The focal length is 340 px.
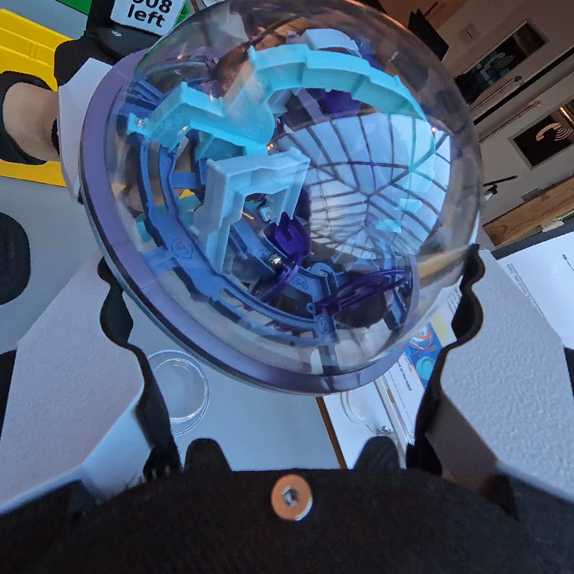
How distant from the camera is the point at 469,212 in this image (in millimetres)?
115

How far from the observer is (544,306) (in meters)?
0.474

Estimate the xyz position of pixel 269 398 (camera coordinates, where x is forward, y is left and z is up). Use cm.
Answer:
(57.6, 2.8, -17.4)

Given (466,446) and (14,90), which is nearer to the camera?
(466,446)

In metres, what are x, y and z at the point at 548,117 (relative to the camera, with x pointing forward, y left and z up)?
(3.646, -2.966, 1.942)

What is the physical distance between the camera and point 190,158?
4.12 inches

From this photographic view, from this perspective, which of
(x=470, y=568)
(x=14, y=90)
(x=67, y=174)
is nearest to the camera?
(x=470, y=568)

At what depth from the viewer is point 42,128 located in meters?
0.234

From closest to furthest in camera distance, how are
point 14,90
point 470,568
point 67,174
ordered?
1. point 470,568
2. point 67,174
3. point 14,90

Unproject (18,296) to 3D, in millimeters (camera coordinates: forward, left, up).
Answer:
(411, 310, -7)

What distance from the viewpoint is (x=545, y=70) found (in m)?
3.611

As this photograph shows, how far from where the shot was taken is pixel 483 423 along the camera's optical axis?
0.065 m

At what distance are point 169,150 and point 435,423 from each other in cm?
10.2

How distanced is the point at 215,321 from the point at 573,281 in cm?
56.5

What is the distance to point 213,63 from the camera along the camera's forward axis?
0.106 m

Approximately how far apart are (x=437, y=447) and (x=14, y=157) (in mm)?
322

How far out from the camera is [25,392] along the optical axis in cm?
7.3

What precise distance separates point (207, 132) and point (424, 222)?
7.5 cm

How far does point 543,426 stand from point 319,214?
0.073m

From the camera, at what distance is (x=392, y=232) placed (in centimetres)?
10.9
